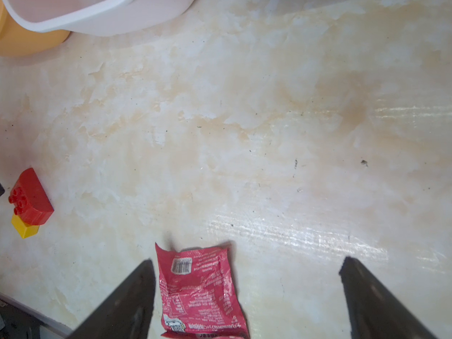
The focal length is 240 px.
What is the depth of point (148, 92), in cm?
22.8
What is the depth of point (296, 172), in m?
0.179
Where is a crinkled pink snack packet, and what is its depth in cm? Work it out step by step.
Position in the image: (203, 319)
Endpoints: (161, 296), (234, 290)
Size in pixels = √((234 - 161)² + (296 - 290)²) = 73 px
Real size ≈ 6.6 cm
Depth = focal length × real size / size in pixels = 240 × 6.6 / 73 = 21.7 cm
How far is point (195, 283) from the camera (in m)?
0.202
